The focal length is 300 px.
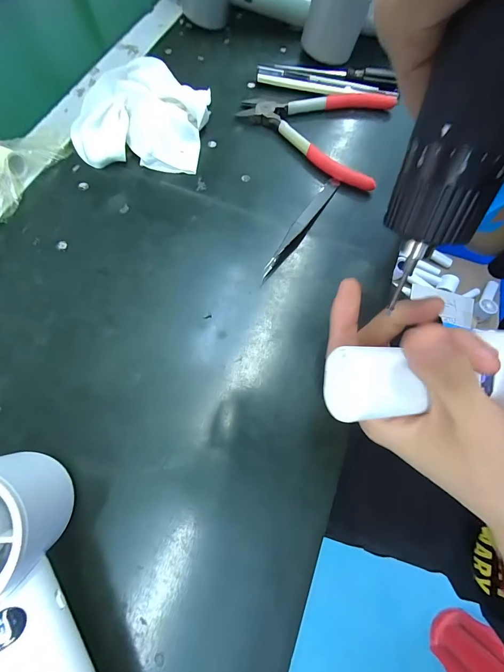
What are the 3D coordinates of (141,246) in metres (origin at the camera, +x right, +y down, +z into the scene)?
(-0.087, -0.070, 0.234)

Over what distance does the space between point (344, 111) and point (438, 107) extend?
242mm

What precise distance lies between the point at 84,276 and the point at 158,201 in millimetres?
87

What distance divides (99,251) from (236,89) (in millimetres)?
228

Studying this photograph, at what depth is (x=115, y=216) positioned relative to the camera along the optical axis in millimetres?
244

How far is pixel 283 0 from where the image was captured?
32.1cm

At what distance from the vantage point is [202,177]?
0.26m

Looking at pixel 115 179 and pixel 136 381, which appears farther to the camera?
pixel 115 179

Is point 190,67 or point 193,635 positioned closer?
point 193,635

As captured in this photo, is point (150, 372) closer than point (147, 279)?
Yes

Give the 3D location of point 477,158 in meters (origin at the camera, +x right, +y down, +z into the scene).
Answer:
(0.071, -0.056, 0.093)

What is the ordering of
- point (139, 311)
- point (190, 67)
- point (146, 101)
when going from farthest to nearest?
1. point (190, 67)
2. point (146, 101)
3. point (139, 311)

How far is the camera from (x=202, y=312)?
214mm

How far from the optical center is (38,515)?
14.7 cm

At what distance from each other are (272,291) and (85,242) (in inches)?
5.94

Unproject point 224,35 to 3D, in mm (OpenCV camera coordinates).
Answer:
(-32, -348, 344)

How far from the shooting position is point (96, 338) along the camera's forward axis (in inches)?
8.02

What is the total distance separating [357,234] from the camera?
0.24 metres

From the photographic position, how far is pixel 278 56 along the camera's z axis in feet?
1.08

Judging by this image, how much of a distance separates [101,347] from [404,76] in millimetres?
208

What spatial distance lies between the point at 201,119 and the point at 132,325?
0.666 ft

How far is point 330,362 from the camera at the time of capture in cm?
14.2

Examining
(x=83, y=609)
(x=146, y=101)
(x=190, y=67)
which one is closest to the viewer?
(x=83, y=609)
